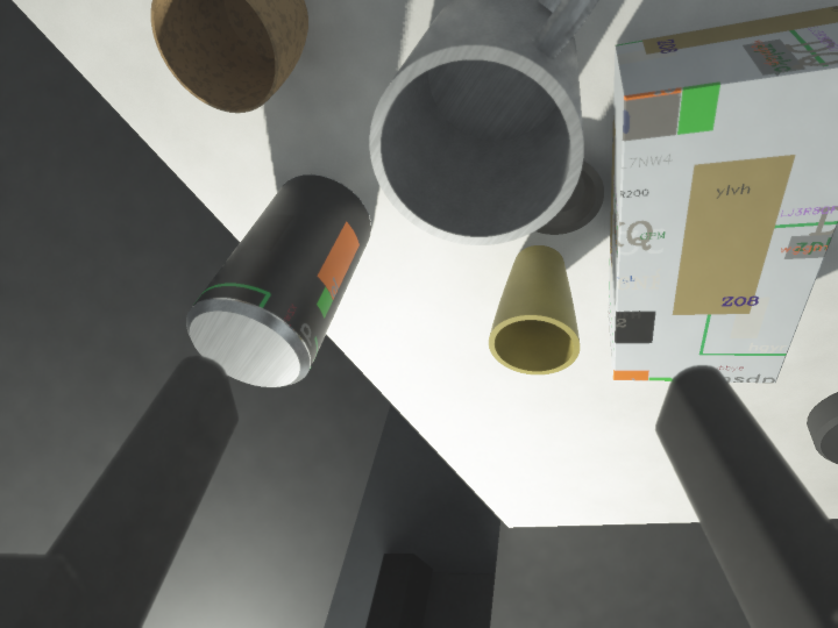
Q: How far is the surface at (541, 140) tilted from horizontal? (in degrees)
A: 89°
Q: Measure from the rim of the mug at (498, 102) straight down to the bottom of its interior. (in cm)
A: 8.4 cm
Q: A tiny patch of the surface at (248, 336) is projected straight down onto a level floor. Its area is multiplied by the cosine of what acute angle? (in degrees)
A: 0°
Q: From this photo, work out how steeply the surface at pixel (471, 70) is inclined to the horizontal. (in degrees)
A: 0°
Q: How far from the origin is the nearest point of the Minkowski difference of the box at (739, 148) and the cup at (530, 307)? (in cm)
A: 1.9 cm
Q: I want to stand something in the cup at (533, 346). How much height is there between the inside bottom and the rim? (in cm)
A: 6.9 cm
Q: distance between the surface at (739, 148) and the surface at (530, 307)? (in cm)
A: 11.5 cm
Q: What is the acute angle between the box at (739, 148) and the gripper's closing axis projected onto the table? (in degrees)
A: 77°
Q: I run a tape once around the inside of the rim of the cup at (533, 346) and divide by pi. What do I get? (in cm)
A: 4.3 cm
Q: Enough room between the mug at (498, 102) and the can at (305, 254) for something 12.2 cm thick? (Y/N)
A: N
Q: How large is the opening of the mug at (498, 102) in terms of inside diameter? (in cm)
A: 7.0 cm
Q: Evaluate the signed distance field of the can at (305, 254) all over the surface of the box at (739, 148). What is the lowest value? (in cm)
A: 14.6 cm
